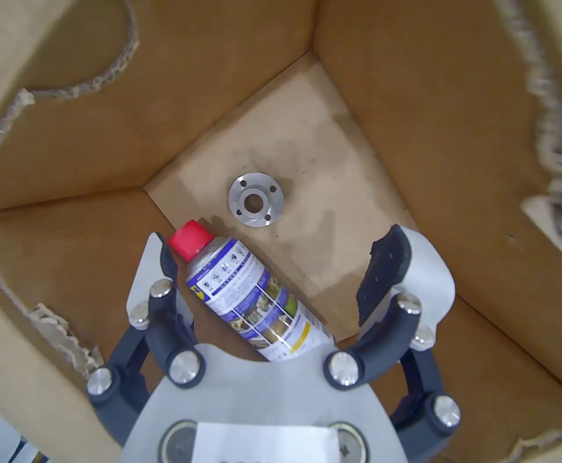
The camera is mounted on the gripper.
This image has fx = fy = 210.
Seen from the camera, which is farther off, the spray can at pixel (254,297) or the round metal flange at pixel (256,200)?
=> round metal flange
Find the distance between the point at (268,107) and the camera. Measure in inches. Number only.
=> 7.6
What's the depth to the point at (401,21), in inches? Number only.
=> 3.1
Which is the closer of the two, the point at (368,296) or the point at (280,184)?
=> point at (368,296)
distance the point at (268,107) and the spray can at pixel (254,297)
Measure in inches. Number only.
=> 6.9
What's the camera's distance to the point at (320,335), in inches? Number only.
=> 7.9
So how far away from us is the point at (371,151) in this picture, in inches? Number only.
=> 7.7
